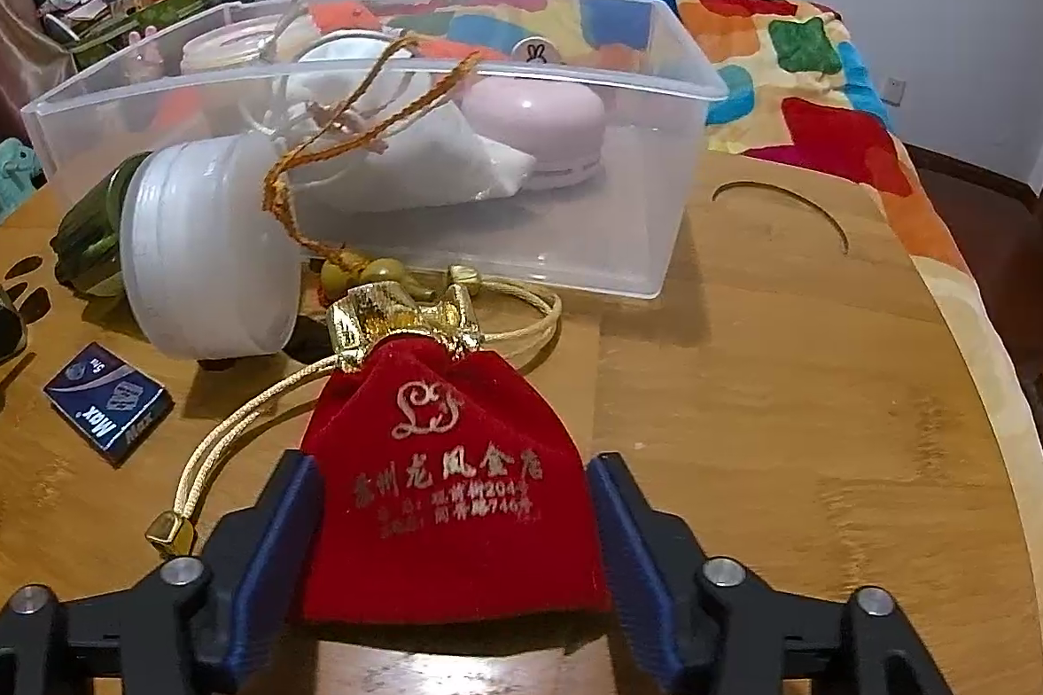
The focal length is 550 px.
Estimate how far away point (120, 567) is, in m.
0.110
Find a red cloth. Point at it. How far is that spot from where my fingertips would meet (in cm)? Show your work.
Where the fingertips would meet: pixel (450, 480), depth ≈ 12.9 cm
Red cloth: pixel (459, 510), depth ≈ 9.5 cm
Ahead = object depth - fingertip depth = 9.5 - 12.9 = -3.4 cm
Right of the fingertips ≈ 0.1 cm
Down from the fingertips ≈ -0.4 cm
Distance = sqrt(ahead^2 + right^2 + down^2) = sqrt((-3.4)^2 + 0.1^2 + (-0.4)^2) = 3.4 cm
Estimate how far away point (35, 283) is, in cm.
20.5
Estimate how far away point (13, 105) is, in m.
1.287
